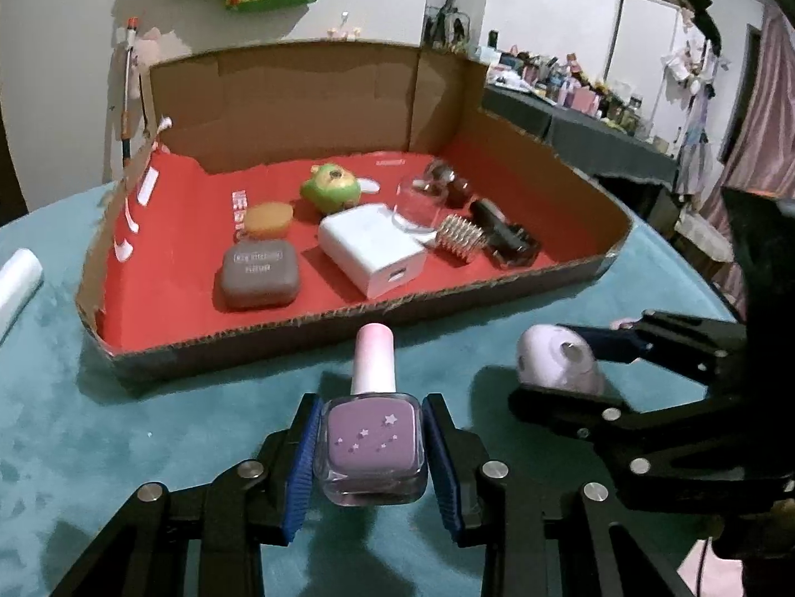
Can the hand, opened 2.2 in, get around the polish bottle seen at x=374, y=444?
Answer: Yes
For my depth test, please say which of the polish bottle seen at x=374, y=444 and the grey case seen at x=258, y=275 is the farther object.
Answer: The grey case
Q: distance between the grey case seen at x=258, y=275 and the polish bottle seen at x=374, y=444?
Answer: 12.7 cm
